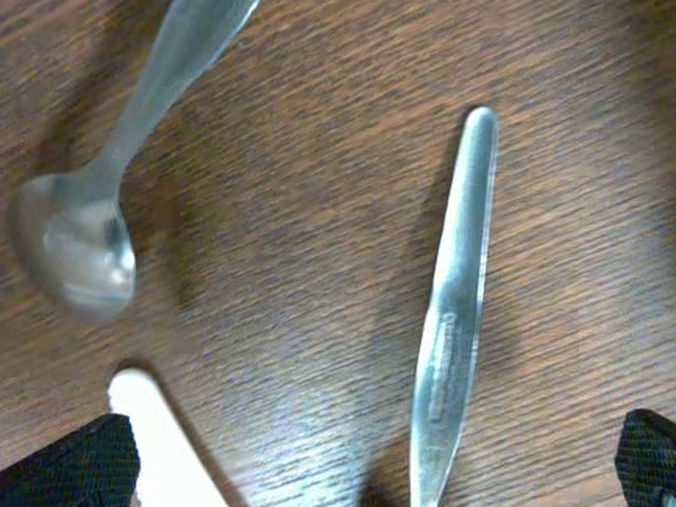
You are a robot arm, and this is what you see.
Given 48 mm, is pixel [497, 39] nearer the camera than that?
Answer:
nope
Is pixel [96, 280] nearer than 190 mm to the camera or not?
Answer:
yep
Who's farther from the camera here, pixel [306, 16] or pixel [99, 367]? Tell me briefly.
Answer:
Given pixel [306, 16] and pixel [99, 367], the farther one from the lens is pixel [99, 367].
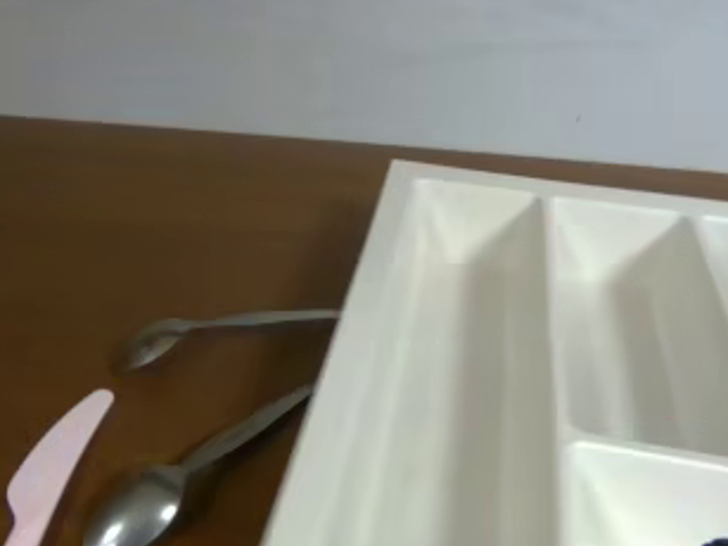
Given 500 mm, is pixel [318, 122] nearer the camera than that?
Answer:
nope
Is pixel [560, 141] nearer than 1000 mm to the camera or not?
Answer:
yep
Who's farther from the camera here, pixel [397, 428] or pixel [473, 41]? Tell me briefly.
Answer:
Given pixel [397, 428] and pixel [473, 41], the farther one from the lens is pixel [473, 41].
